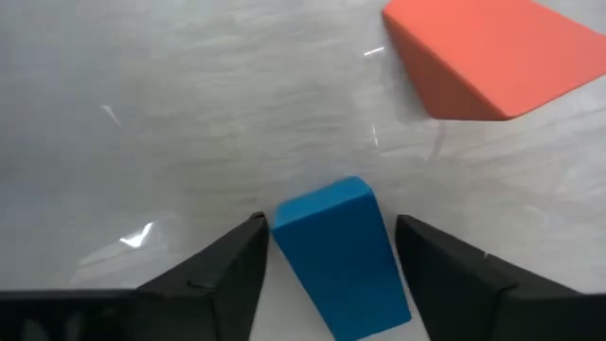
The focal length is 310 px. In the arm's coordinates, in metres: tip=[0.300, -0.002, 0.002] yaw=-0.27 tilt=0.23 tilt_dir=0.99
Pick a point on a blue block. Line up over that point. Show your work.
Blue block: at (336, 260)
Spot straight below the gripper: (334, 226)
Error right in the image ≈ -0.002 m
Error up in the image ≈ -0.005 m
Image right, in the arm's axes = (cos(yaw), sin(yaw)) = (cos(-0.27), sin(-0.27)) = (0.964, -0.267)
Image up, in the arm's axes = (-sin(yaw), cos(yaw)) = (0.267, 0.964)
Move = error right · image right + error up · image up = -0.002 · (0.964, -0.267) + (-0.005) · (0.267, 0.964) = (-0.003, -0.004) m
Goal = tip + move = (0.300, -0.002) + (-0.003, -0.004) = (0.297, -0.006) m
Length of the move = √((-0.003)² + (-0.004)²) = 0.005 m
Lined up before moving (within 0.02 m)? 0.005 < 0.02, so yes
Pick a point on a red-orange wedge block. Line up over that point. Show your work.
Red-orange wedge block: at (483, 52)
Spot straight below the gripper: (334, 226)
Error right in the image ≈ 0.031 m
Error up in the image ≈ 0.053 m
Image right, in the arm's axes = (cos(yaw), sin(yaw)) = (cos(-0.27), sin(-0.27)) = (0.964, -0.267)
Image up, in the arm's axes = (-sin(yaw), cos(yaw)) = (0.267, 0.964)
Move = error right · image right + error up · image up = 0.031 · (0.964, -0.267) + 0.053 · (0.267, 0.964) = (0.044, 0.043) m
Goal = tip + move = (0.300, -0.002) + (0.044, 0.043) = (0.344, 0.041) m
Length of the move = √(0.044² + 0.043²) = 0.062 m
Lined up before moving (within 0.02 m)? 0.062 ≥ 0.02, so no
